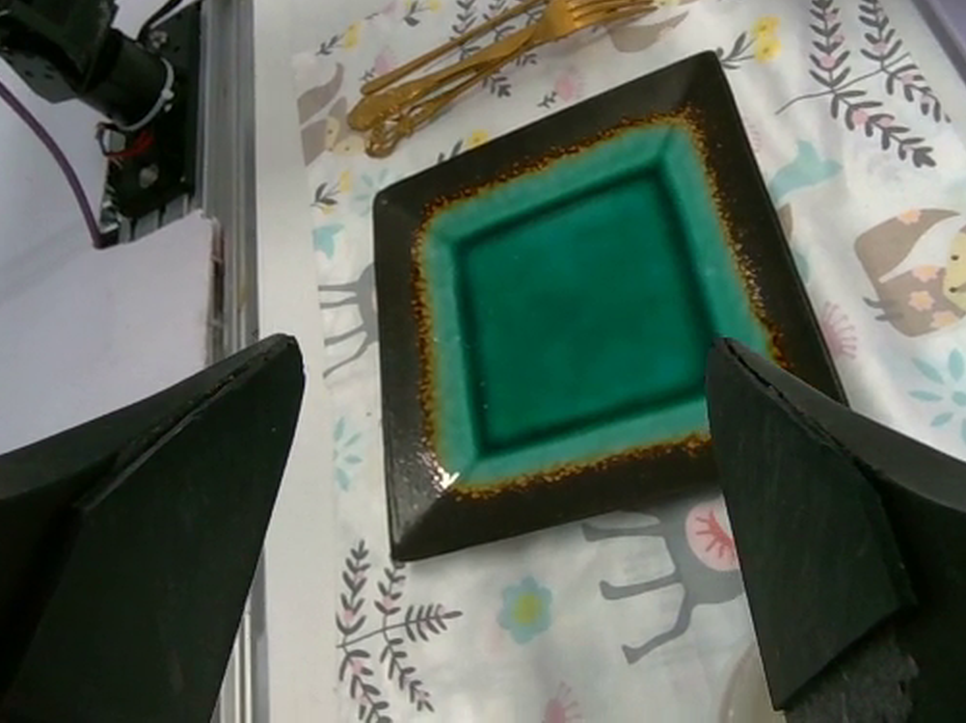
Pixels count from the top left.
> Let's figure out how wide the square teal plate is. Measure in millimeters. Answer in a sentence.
The width of the square teal plate is 207 millimetres.
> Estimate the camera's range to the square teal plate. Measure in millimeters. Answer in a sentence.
The estimated depth of the square teal plate from the camera is 379 millimetres.
